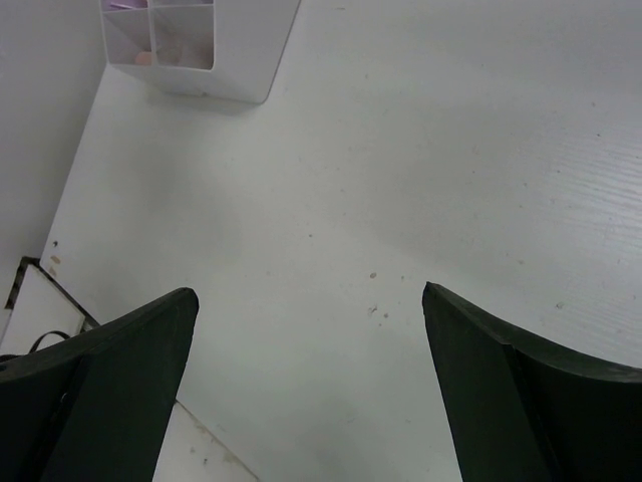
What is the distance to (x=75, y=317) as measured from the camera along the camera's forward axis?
0.529m

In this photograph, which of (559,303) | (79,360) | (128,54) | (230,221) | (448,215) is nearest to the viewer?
(79,360)

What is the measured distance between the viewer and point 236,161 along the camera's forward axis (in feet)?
1.356

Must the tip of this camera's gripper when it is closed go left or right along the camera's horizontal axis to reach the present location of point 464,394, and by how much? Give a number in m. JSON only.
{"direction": "right", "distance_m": 0.044}

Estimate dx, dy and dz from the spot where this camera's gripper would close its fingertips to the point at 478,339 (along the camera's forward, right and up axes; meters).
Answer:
(-0.053, 0.043, -0.004)

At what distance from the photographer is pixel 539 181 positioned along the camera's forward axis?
10.28 inches

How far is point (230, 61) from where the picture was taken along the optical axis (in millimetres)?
351

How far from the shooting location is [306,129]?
37.0 cm

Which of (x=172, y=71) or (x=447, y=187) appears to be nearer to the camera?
(x=447, y=187)

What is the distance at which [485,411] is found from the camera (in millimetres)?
93

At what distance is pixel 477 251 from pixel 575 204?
0.066 meters

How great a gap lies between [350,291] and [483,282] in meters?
0.102

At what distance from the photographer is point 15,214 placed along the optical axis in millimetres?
599

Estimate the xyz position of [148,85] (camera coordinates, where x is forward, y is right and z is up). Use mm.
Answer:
(519, -230, 208)

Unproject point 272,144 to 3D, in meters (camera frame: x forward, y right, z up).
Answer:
(0.390, -0.050, 0.098)

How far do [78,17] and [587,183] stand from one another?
2.240ft

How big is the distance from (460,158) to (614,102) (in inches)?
3.79

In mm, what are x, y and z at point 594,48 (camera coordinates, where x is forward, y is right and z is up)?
(255, 177, 127)

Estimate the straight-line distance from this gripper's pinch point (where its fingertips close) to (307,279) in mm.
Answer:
198

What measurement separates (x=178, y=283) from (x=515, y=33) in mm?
387

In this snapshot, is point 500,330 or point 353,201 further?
point 353,201

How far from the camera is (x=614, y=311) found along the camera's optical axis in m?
0.230

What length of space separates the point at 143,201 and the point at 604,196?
0.467 meters

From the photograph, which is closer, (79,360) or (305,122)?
(79,360)

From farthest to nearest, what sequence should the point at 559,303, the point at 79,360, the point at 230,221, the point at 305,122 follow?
the point at 230,221 → the point at 305,122 → the point at 559,303 → the point at 79,360

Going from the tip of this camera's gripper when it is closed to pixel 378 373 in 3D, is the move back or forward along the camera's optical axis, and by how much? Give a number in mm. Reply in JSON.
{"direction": "forward", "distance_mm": 151}

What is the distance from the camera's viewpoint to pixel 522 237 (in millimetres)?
262
